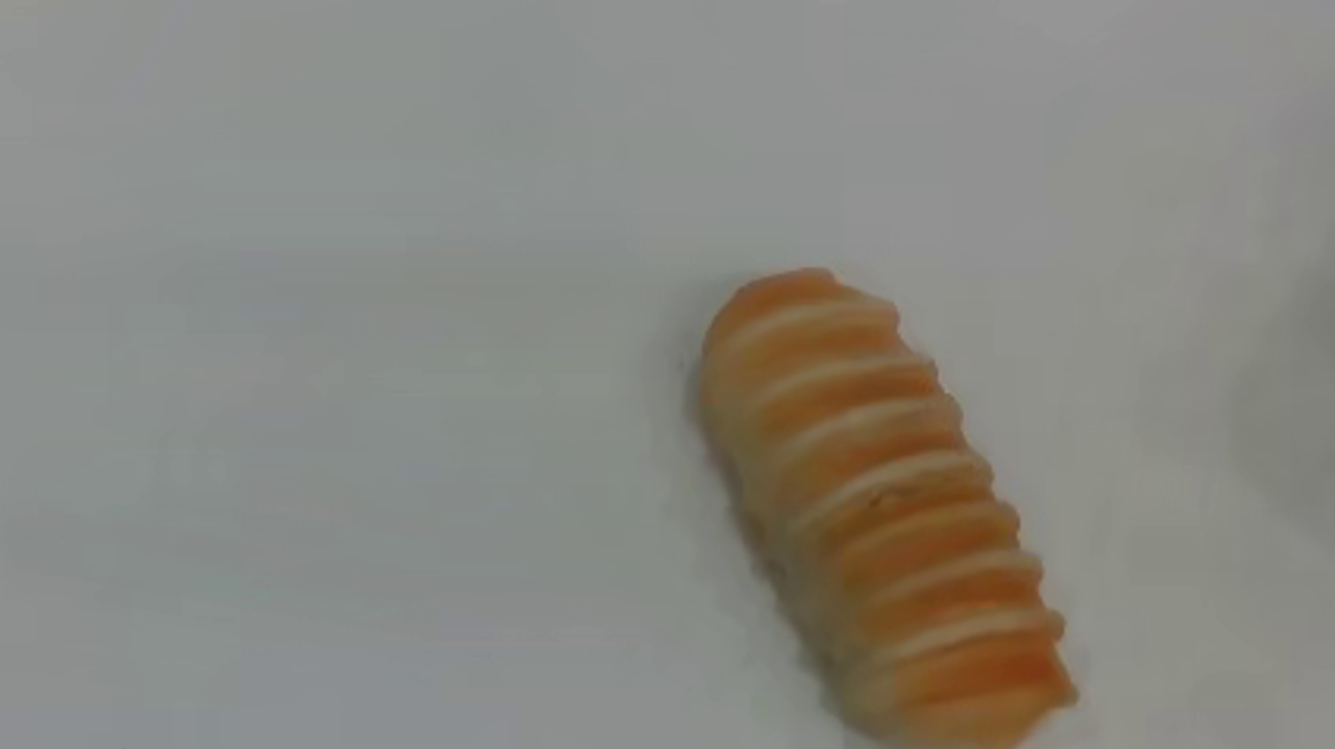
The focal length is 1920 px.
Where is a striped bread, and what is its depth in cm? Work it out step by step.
Pixel: (905, 574)
Endpoints: (773, 572), (981, 462)
Span in the image = sqrt((981 - 773)^2 + (572 - 462)^2) = 235 px
True span ≈ 6.2 cm
Depth = focal length * true span / span in the image = 1920 * 6.2 / 235 = 50.7 cm
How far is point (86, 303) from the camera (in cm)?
57.2
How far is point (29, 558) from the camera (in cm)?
53.1
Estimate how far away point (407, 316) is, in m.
0.57
